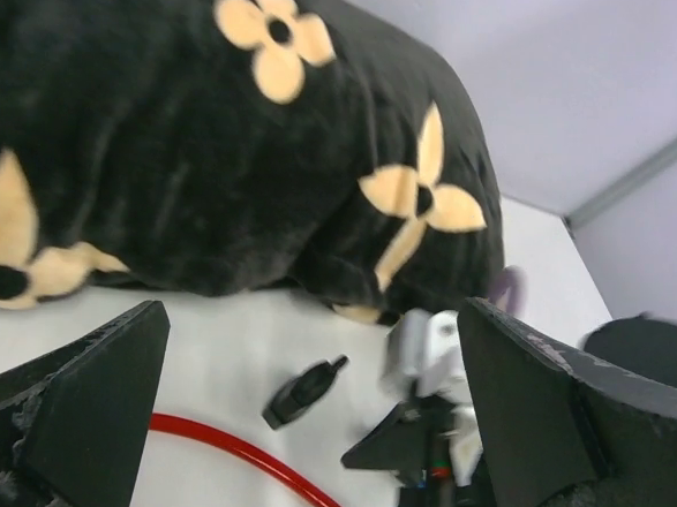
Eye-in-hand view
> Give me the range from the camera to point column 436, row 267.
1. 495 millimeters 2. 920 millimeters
1. 495 millimeters
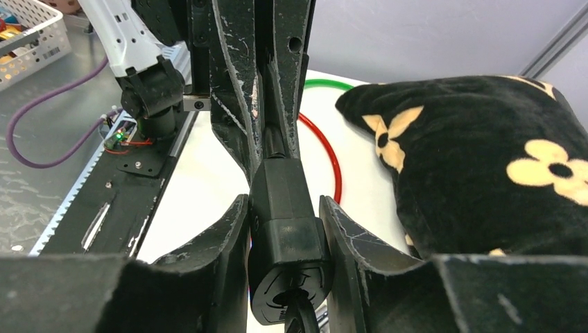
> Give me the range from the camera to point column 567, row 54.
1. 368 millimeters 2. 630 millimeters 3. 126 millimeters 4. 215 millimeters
2. 630 millimeters
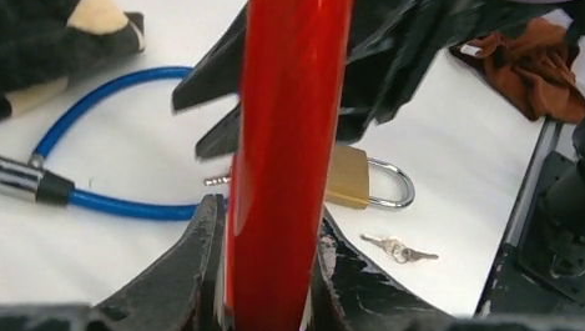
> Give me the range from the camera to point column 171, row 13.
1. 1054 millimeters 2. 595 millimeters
2. 595 millimeters
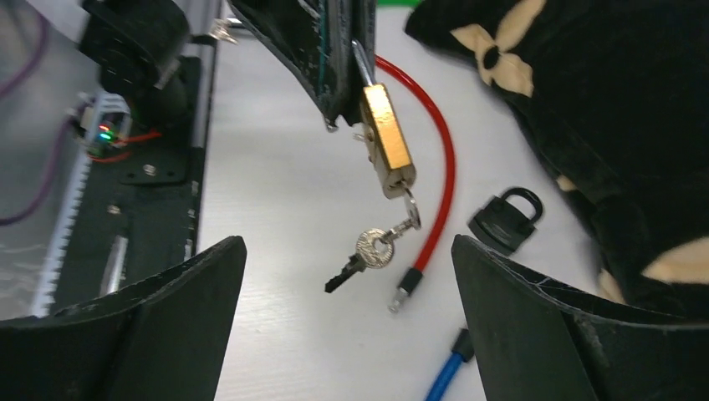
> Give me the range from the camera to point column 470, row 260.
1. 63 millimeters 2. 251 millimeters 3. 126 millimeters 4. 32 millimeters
3. 126 millimeters
